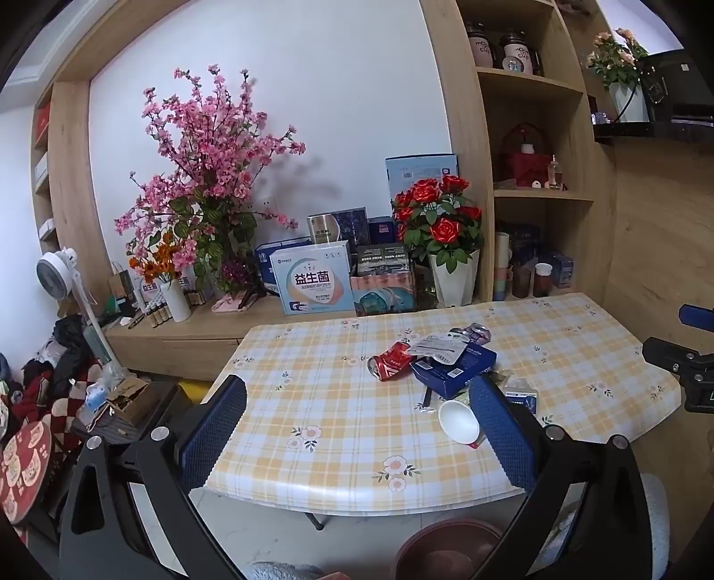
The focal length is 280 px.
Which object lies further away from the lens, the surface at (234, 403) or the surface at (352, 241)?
the surface at (352, 241)
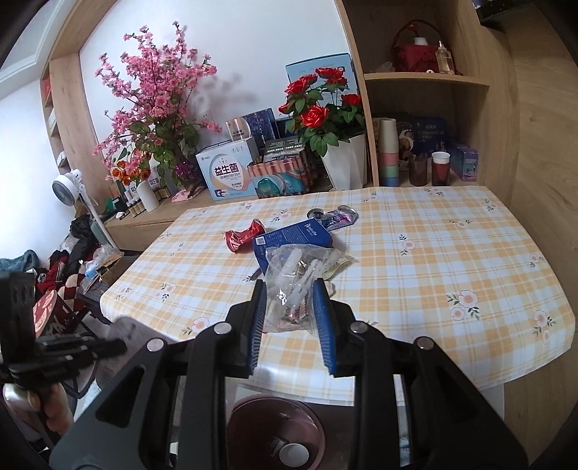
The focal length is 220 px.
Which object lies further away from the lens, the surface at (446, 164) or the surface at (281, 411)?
the surface at (446, 164)
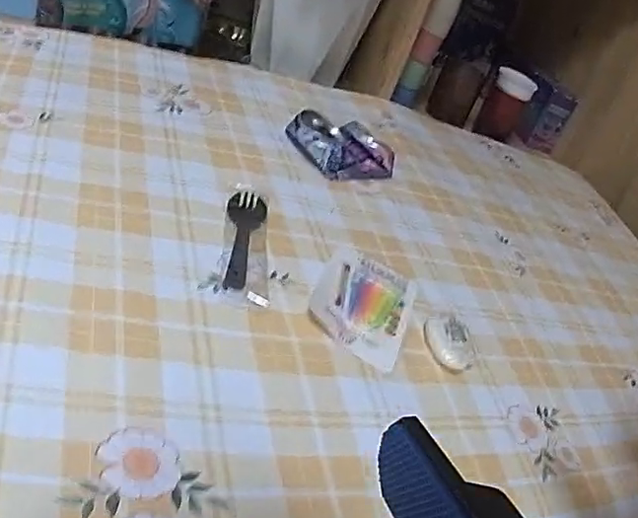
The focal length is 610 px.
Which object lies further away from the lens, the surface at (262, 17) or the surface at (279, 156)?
the surface at (262, 17)
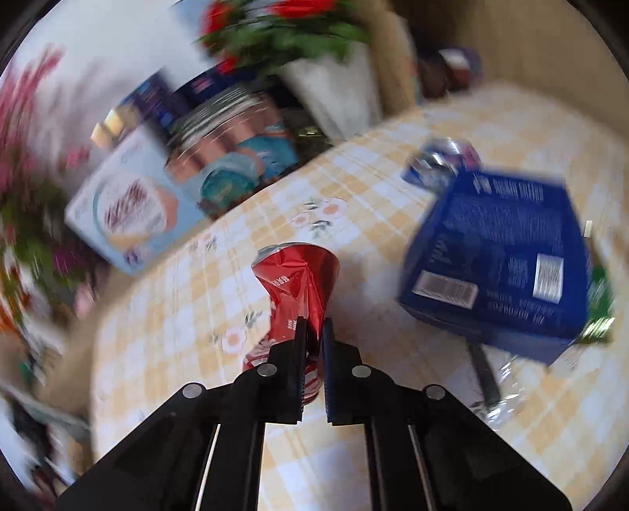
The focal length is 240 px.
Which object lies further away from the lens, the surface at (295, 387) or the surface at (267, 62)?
the surface at (267, 62)
